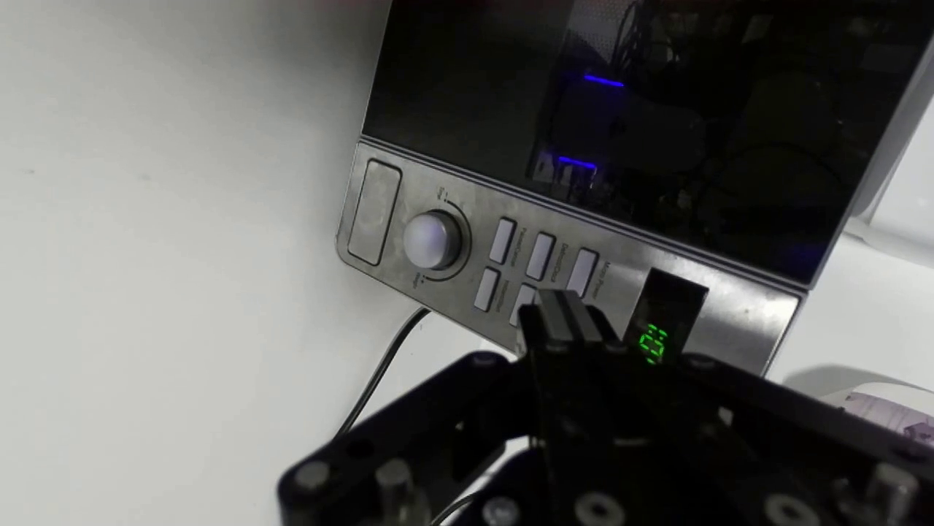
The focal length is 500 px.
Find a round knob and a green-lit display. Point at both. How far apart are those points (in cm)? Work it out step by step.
Round knob: pixel (433, 241), depth ≈ 26.0 cm
Green-lit display: pixel (665, 306), depth ≈ 21.3 cm
Offset in the image plane ≈ 10.6 cm
Depth offset = 26.0 - 21.3 = 4.7 cm
Distance = sqrt(offset in the image plane^2 + depth offset^2) = sqrt(10.6^2 + 4.7^2) = 11.6 cm
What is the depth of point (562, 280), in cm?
23.6
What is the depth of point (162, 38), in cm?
20.4
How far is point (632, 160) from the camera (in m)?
0.216
